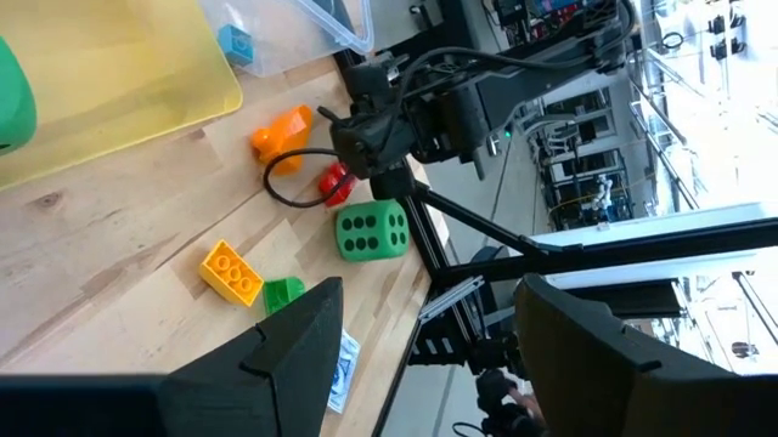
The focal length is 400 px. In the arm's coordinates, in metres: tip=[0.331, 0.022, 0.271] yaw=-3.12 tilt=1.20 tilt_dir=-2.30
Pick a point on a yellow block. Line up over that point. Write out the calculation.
Yellow block: pixel (227, 273)
Spot straight below the gripper: (10, 343)
Offset right in the image ~ 0.132 m
Offset up in the image ~ 0.074 m
Image right, in the arm's axes = (cos(yaw), sin(yaw)) = (cos(-3.12), sin(-3.12)) = (-1.000, -0.022)
Image up, in the arm's axes = (-sin(yaw), cos(yaw)) = (0.022, -1.000)
Move = offset right * image right + offset up * image up = 0.132 * (-1.000, -0.022) + 0.074 * (0.022, -1.000) = (-0.130, -0.077) m
New position = tip + move = (0.331, 0.022) + (-0.130, -0.077) = (0.201, -0.055) m
Length of the move = sqrt((-0.130)**2 + (-0.077)**2) = 0.151 m
Lined up to begin with (within 0.02 m)? 0.151 >= 0.02, so no
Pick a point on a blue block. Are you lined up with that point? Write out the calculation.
Blue block: pixel (236, 46)
Spot straight below the gripper: (10, 343)
Offset right in the image ~ 0.082 m
Offset up in the image ~ 0.302 m
Image right, in the arm's axes = (cos(yaw), sin(yaw)) = (cos(-3.12), sin(-3.12)) = (-1.000, -0.022)
Image up, in the arm's axes = (-sin(yaw), cos(yaw)) = (0.022, -1.000)
Move = offset right * image right + offset up * image up = 0.082 * (-1.000, -0.022) + 0.302 * (0.022, -1.000) = (-0.075, -0.304) m
New position = tip + move = (0.331, 0.022) + (-0.075, -0.304) = (0.256, -0.282) m
Length of the move = sqrt((-0.075)**2 + (-0.304)**2) = 0.313 m
Lined up (within 0.02 m)? 0.313 >= 0.02, so no
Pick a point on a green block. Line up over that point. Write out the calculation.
Green block: pixel (371, 232)
Spot straight below the gripper: (10, 343)
Offset right in the image ~ 0.310 m
Offset up in the image ~ 0.168 m
Image right, in the arm's axes = (cos(yaw), sin(yaw)) = (cos(-3.12), sin(-3.12)) = (-1.000, -0.022)
Image up, in the arm's axes = (-sin(yaw), cos(yaw)) = (0.022, -1.000)
Move = offset right * image right + offset up * image up = 0.310 * (-1.000, -0.022) + 0.168 * (0.022, -1.000) = (-0.306, -0.175) m
New position = tip + move = (0.331, 0.022) + (-0.306, -0.175) = (0.025, -0.153) m
Length of the move = sqrt((-0.306)**2 + (-0.175)**2) = 0.353 m
Lined up to begin with (within 0.02 m)? 0.353 >= 0.02, so no
